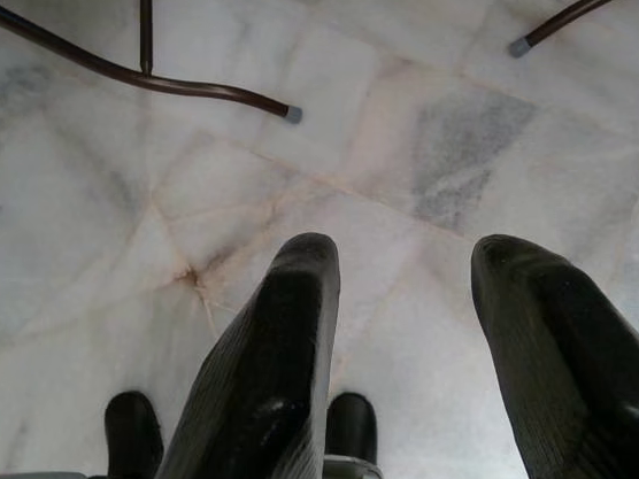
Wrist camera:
### Taking depth into account, what's the distance between the surface at column 55, row 300 and the surface at column 84, row 355? (in millimetres) Reply in plain English.
Around 105 mm.

### Depth estimate for the surface at column 626, row 62, please. (in millimetres) Reply in plain English.
The camera is 728 mm from the surface at column 626, row 62.

### What is the distance between the camera and the surface at column 298, row 295? (in millimetres) Reply in plain English.
67 mm, roughly.

### What's the distance between the surface at column 183, row 146 and the surface at column 626, row 62? (in millimetres) Reply in plain English.
Estimated: 753 mm.

### What's the distance from my viewpoint to the surface at column 376, row 13? (in millimetres) Reply in plain English.
Somewhere near 819 mm.

### Measure the straight-line distance from the surface at column 608, row 240 to the surface at column 298, row 295. (in millimetres) Reply in plain English.
My estimate is 723 mm.

